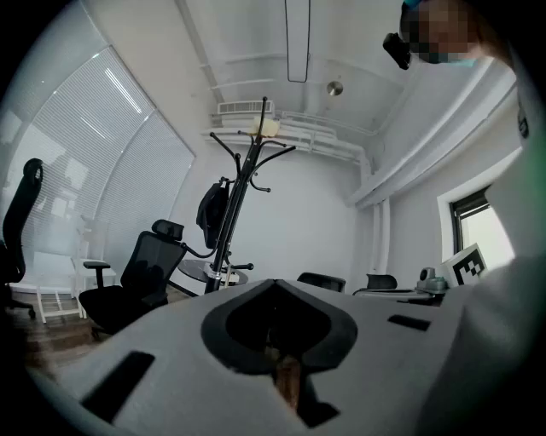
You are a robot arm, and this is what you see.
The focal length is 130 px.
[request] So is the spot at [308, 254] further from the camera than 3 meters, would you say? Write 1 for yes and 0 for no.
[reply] 0
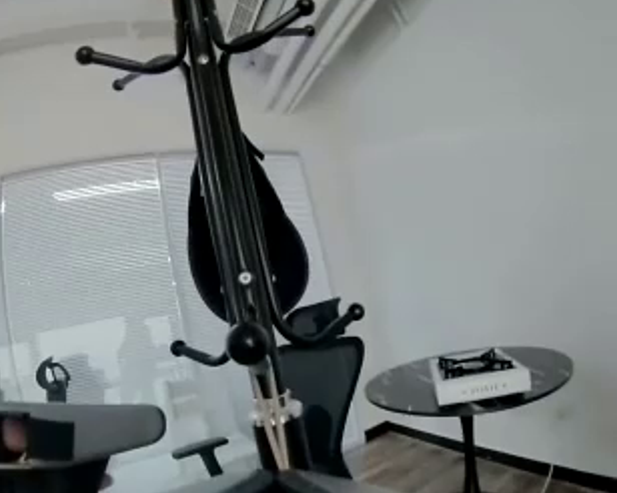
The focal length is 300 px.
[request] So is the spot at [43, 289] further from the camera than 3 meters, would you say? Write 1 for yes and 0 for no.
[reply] 0
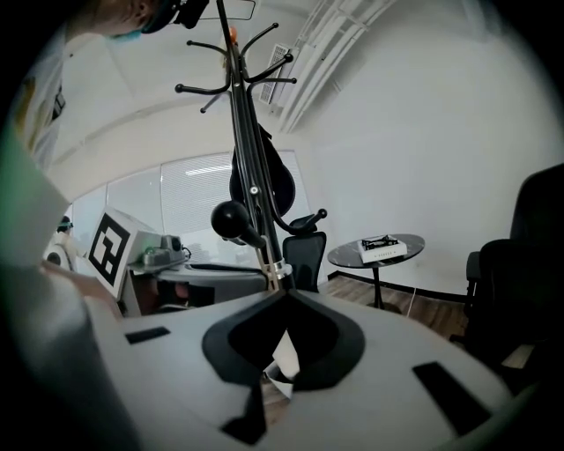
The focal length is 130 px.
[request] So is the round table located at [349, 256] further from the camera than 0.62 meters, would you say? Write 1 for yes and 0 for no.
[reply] 1
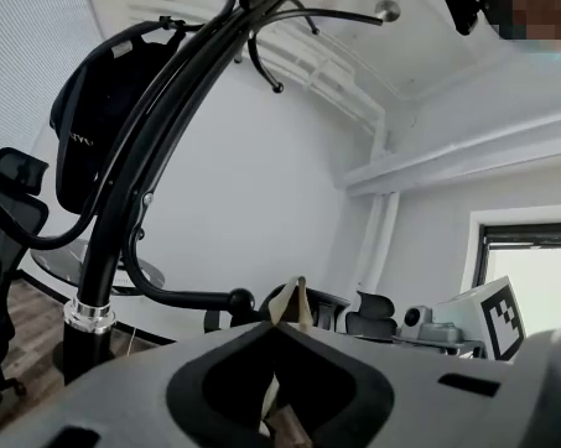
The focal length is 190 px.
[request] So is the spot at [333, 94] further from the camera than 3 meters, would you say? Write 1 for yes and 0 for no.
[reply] 0
